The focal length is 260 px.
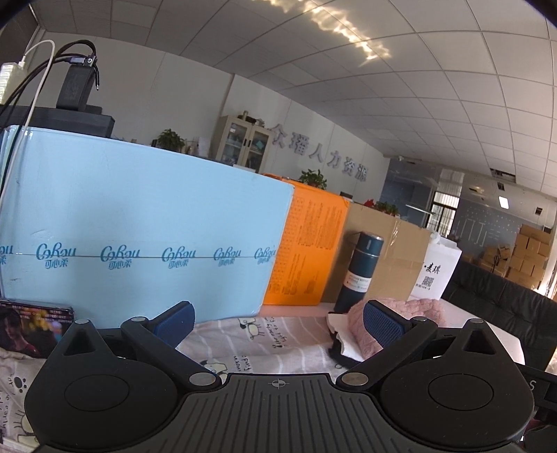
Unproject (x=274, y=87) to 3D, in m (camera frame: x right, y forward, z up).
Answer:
(-0.093, 3.854, 2.559)

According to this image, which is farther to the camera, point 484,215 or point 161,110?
point 484,215

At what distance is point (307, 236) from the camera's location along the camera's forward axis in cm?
59.0

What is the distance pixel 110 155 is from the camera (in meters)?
0.236

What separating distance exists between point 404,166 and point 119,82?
6.259 m

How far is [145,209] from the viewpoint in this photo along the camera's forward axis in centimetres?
29.0

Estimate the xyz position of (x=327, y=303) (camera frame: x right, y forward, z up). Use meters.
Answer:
(0.126, 0.679, -0.170)

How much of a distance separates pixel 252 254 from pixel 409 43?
2.471m

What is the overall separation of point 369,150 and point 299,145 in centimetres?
204.1

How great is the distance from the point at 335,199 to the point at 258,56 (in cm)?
322.9

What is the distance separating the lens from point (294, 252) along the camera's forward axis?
58.6cm

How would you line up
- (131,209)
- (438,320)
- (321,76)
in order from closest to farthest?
(131,209)
(438,320)
(321,76)

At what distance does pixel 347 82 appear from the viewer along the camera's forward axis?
9.692 ft

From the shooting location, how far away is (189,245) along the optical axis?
1.160 ft

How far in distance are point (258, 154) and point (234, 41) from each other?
1.834m

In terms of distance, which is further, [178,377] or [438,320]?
[438,320]

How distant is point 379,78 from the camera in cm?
254.4

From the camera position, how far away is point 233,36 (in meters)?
2.328

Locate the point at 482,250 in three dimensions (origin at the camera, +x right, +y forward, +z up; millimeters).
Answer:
(5372, 5369, -260)

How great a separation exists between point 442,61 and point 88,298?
2855 mm

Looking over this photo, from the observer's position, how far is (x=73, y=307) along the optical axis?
0.243 m

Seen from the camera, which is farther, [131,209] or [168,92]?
[168,92]

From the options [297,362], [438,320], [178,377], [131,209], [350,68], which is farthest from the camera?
[350,68]
